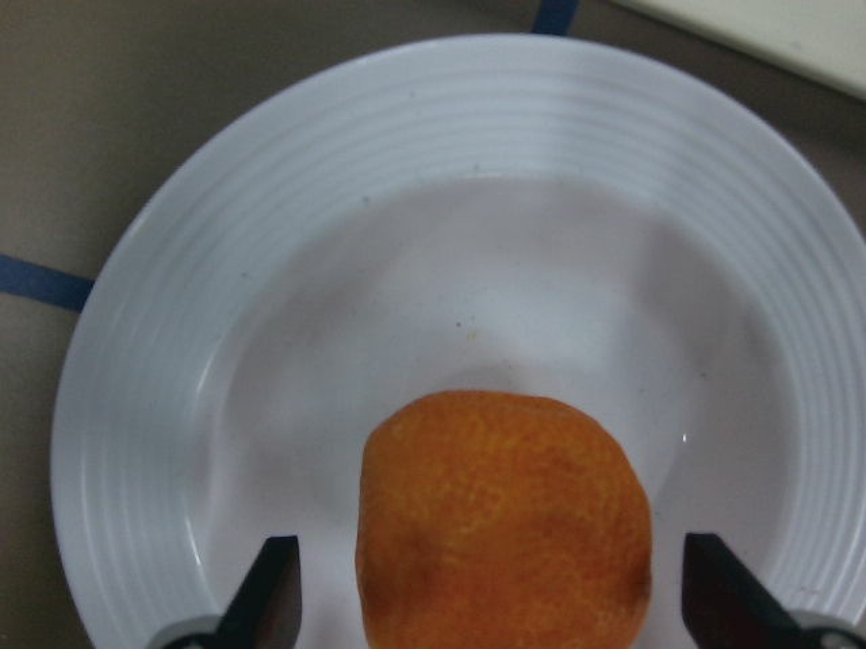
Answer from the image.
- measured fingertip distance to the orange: 37 millimeters
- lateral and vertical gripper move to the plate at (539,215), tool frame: 14 millimeters to the right, 86 millimeters up
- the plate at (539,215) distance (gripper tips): 88 millimeters
